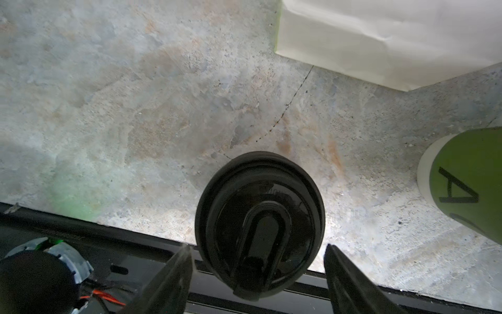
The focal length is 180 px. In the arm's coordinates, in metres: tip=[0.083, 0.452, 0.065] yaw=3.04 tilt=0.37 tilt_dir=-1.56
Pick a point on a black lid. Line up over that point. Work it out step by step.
Black lid: at (260, 214)
Going straight down, the gripper lands at: (257, 241)
Gap right in the image: about 0.001 m
Gap up in the image: about 0.016 m
Image right, in the arm's axes = (cos(yaw), sin(yaw)) = (cos(3.04), sin(3.04)) = (-0.995, 0.101)
Image up, in the arm's axes = (-sin(yaw), cos(yaw)) = (-0.101, -0.995)
Move = gap right * image right + gap up * image up = 0.001 * (-0.995, 0.101) + 0.016 * (-0.101, -0.995) = (-0.003, -0.016) m
New position = tip + move = (0.083, 0.452) + (-0.003, -0.016) = (0.080, 0.436) m
Distance to move = sqrt((-0.003)^2 + (-0.016)^2) = 0.016 m
Lined up before the move (within 0.02 m)? 0.016 < 0.02, so yes
